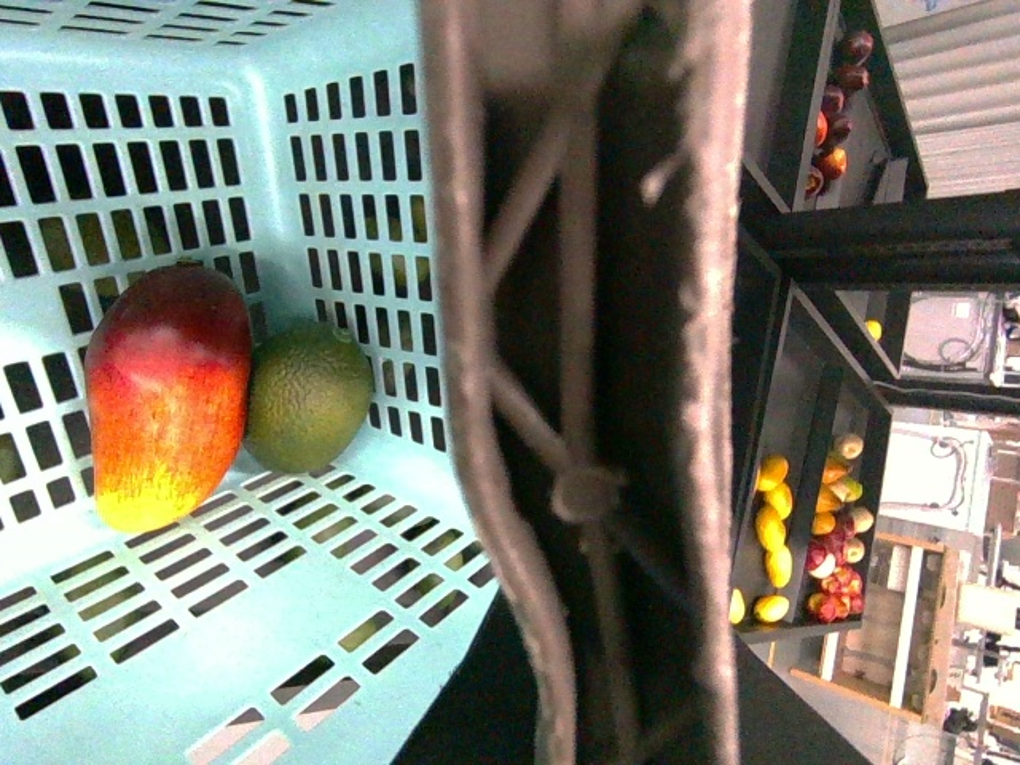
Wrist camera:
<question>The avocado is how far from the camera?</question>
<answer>0.282 m.</answer>
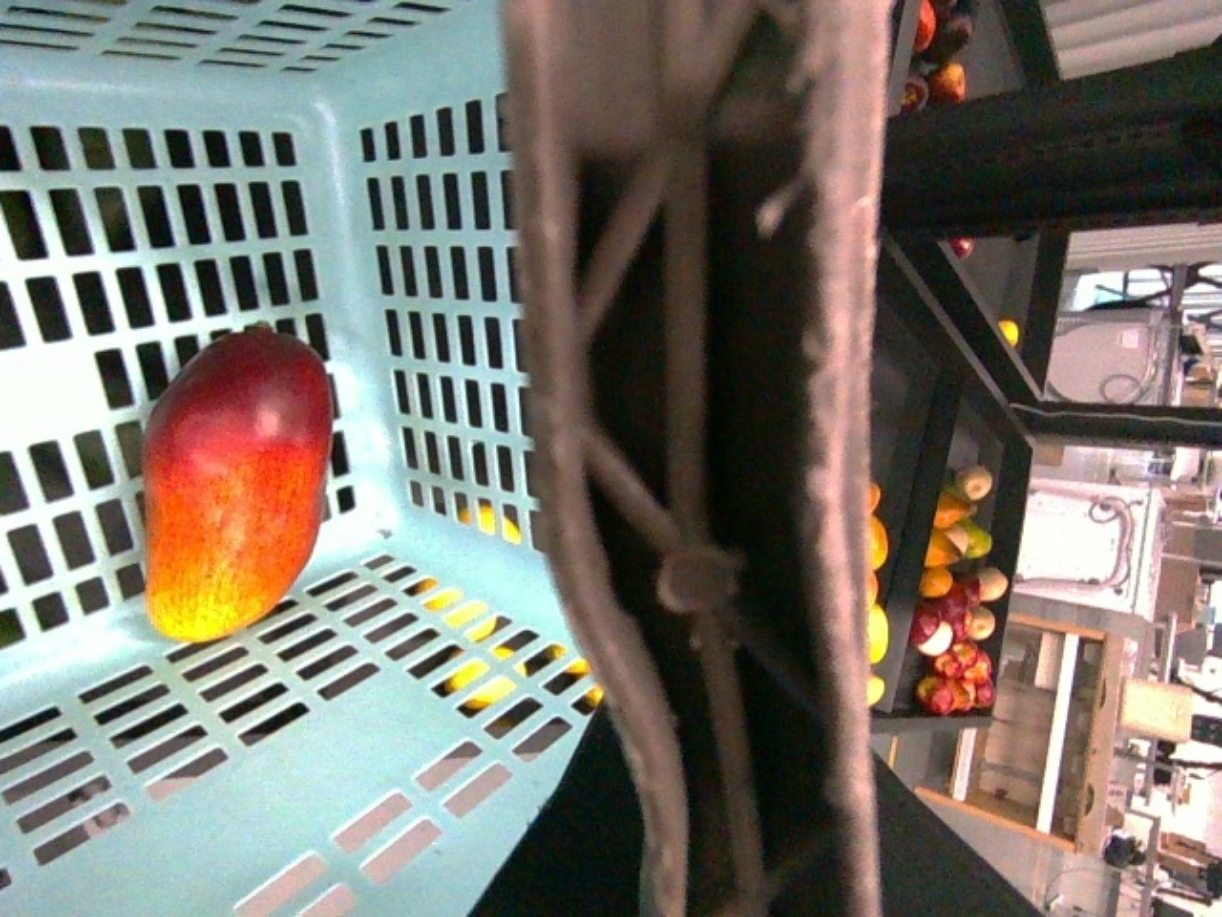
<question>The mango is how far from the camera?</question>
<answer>0.251 m.</answer>
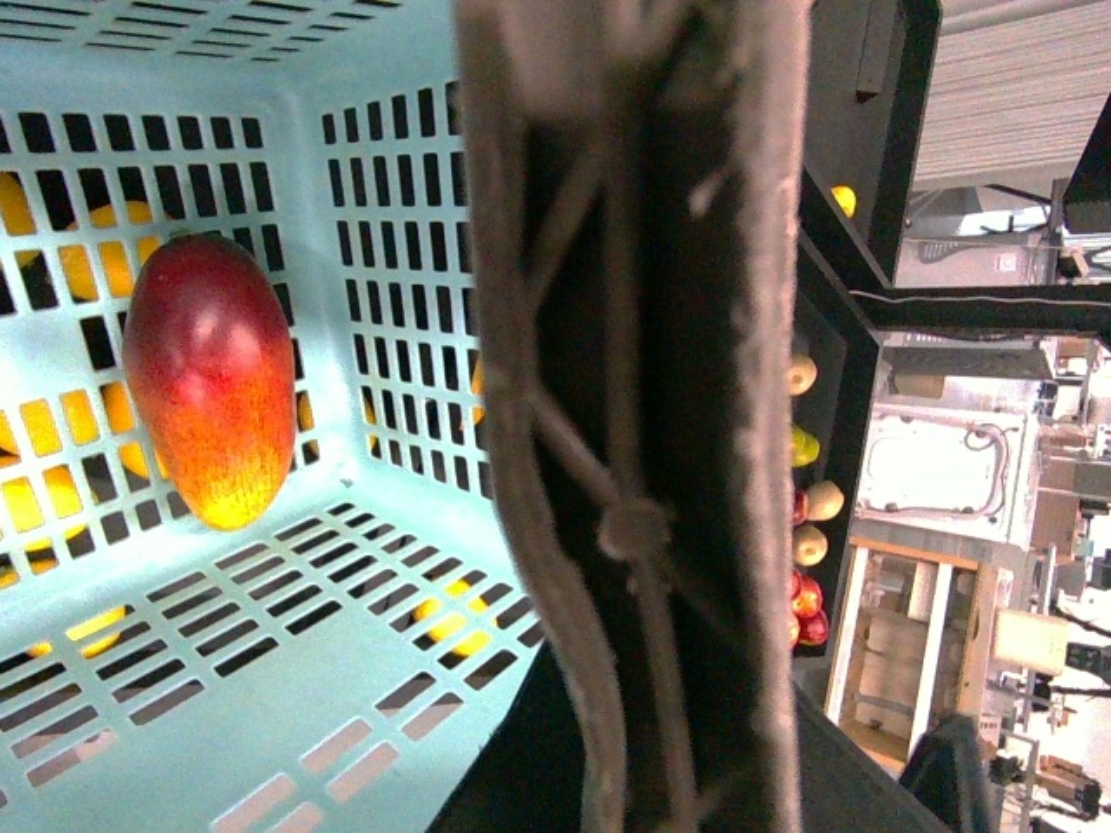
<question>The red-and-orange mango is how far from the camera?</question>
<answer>0.252 m.</answer>
